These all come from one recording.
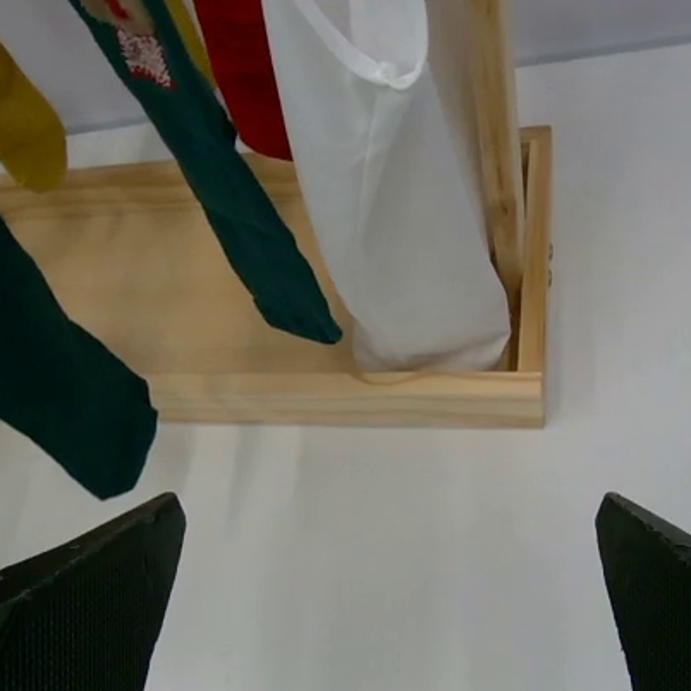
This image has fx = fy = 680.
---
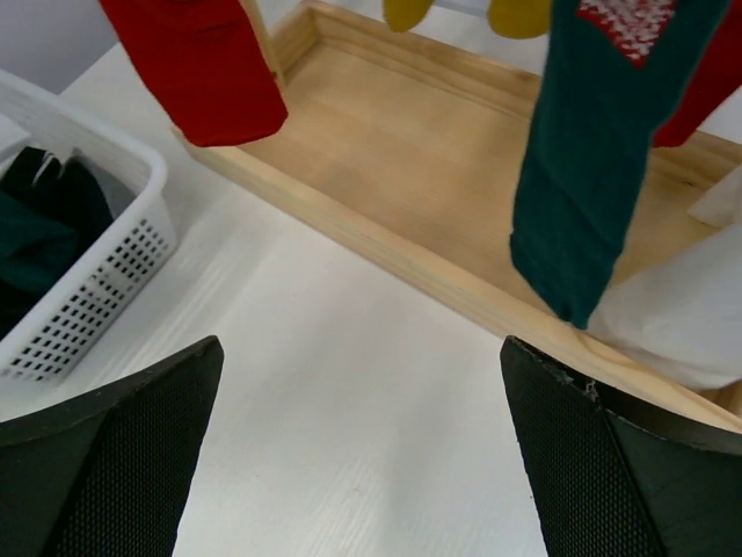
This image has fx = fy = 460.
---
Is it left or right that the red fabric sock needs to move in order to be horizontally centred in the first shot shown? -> right
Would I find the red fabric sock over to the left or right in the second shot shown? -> left
